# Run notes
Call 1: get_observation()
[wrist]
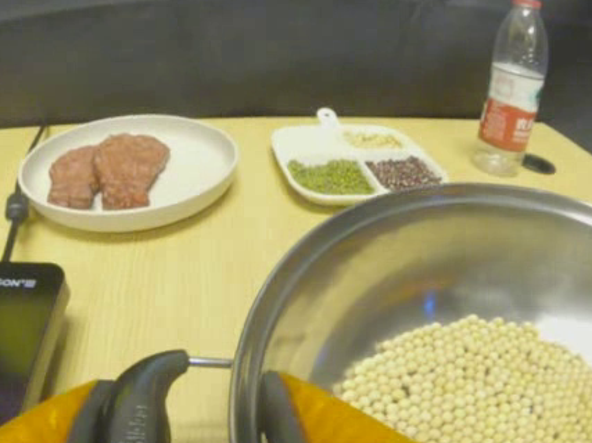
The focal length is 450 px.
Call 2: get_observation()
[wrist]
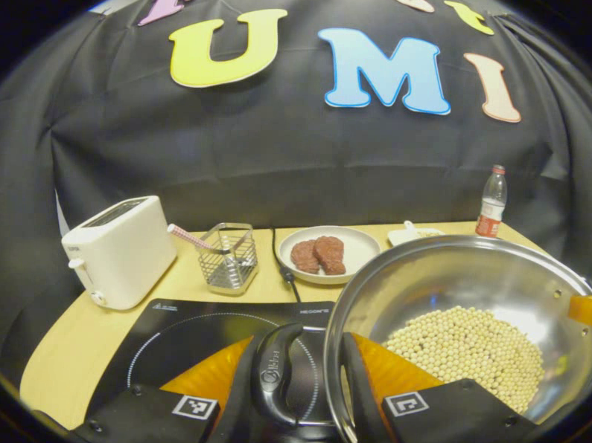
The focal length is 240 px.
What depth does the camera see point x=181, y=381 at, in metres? Along the camera's viewing axis, point x=181, y=381 is 0.073 m out.
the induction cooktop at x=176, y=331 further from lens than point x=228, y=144 No.
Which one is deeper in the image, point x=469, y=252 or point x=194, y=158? Of point x=194, y=158 and point x=469, y=252, the one with the larger depth is point x=194, y=158.
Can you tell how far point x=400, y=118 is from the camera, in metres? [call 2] Point x=400, y=118 sits 0.564 m from the camera.
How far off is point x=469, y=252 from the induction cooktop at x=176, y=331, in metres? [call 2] Going straight from the induction cooktop at x=176, y=331 to point x=469, y=252 covers 0.376 m.
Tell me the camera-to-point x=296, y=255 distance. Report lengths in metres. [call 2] In camera coordinates, point x=296, y=255 has a depth of 0.509 m.
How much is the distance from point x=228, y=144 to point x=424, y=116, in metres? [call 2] Measured point to point, point x=228, y=144 and point x=424, y=116 are 0.564 m apart.
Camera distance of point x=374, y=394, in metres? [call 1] The camera is separated from point x=374, y=394 by 0.210 m.
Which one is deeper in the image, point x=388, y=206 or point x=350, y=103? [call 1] Of point x=350, y=103 and point x=388, y=206, the camera is farther from point x=350, y=103.
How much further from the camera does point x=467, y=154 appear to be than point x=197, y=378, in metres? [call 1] From the viewpoint, point x=467, y=154 is farther than point x=197, y=378 by approximately 0.299 m.
